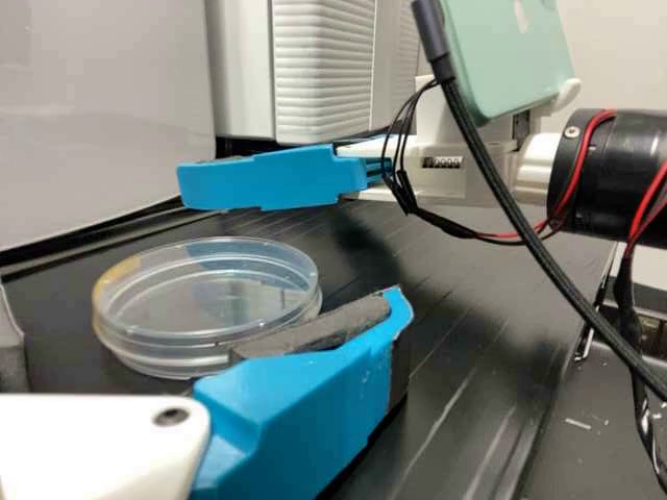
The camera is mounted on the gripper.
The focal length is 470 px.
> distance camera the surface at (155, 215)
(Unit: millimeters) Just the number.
351
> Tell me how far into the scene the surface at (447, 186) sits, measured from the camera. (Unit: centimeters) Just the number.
23.4
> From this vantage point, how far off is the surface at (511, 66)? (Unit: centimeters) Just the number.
18.2
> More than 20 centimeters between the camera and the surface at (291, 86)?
Yes
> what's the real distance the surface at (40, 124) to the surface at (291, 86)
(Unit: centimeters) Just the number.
19.6
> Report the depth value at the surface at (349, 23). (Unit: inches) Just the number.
16.9
